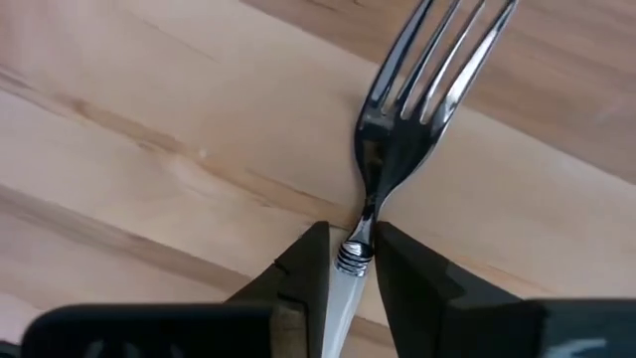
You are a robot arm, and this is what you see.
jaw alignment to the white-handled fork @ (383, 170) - right: 1 cm; up: 3 cm
